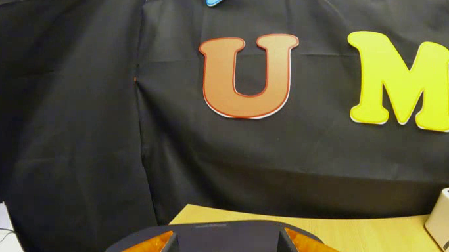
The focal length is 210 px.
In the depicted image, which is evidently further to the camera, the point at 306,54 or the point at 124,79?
the point at 124,79

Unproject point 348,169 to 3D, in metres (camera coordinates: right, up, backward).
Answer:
(0.329, -0.123, -0.470)

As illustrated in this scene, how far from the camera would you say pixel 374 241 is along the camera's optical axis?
0.355m

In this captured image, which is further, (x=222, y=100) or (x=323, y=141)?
(x=222, y=100)

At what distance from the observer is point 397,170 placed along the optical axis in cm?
39.9

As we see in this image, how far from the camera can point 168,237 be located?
0.406 feet

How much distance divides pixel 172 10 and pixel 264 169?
761mm

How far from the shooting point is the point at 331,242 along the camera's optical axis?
1.313 feet

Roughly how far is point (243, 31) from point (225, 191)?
59.4cm

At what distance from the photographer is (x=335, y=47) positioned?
468 mm

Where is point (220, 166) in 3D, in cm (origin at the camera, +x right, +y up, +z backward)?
(-1.5, -14.2, -63.6)

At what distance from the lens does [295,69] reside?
1.751 ft

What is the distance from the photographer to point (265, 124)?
0.571m

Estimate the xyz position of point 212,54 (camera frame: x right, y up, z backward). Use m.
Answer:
(-0.040, 0.267, -0.647)

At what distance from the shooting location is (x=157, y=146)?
743 millimetres

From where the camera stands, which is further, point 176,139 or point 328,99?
point 176,139

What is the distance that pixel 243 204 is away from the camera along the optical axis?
63.8 centimetres

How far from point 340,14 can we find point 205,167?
0.678 metres

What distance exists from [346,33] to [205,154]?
1.925ft

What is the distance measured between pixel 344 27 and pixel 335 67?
0.471 ft

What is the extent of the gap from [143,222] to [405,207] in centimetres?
97.6
